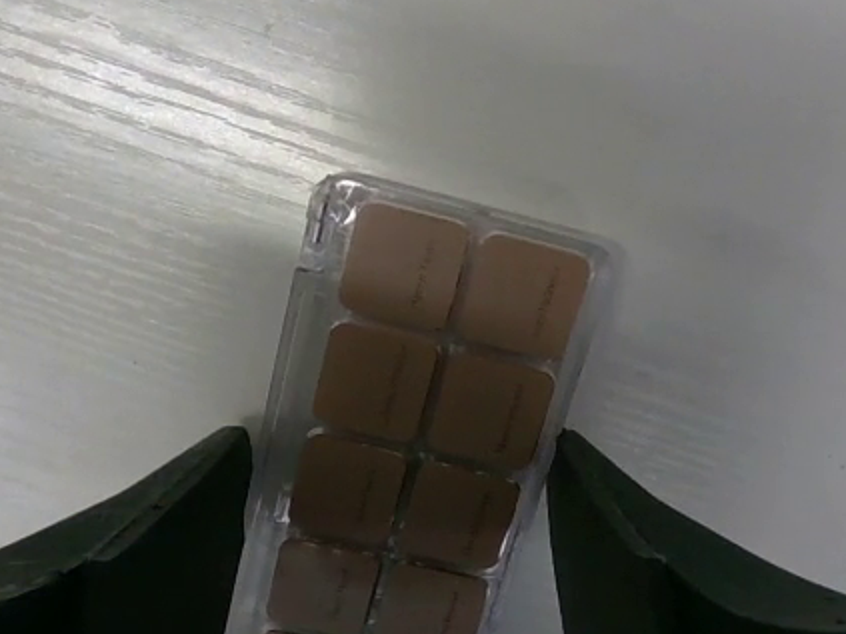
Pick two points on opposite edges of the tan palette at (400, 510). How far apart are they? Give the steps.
Real span ≈ 4.9 cm
Endpoints: (256, 477), (519, 539)
Apparent span = √((519 − 256)² + (539 − 477)²) = 270 px
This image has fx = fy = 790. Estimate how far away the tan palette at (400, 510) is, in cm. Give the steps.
Distance = focal length × real span ÷ apparent span = 790 × 4.9 ÷ 270 = 14.3 cm
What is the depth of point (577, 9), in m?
0.128
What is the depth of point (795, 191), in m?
0.137
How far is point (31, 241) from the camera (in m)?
0.138
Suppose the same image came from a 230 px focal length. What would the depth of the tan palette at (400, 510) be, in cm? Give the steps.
Distance = focal length × real span ÷ apparent span = 230 × 4.9 ÷ 270 = 4.2 cm
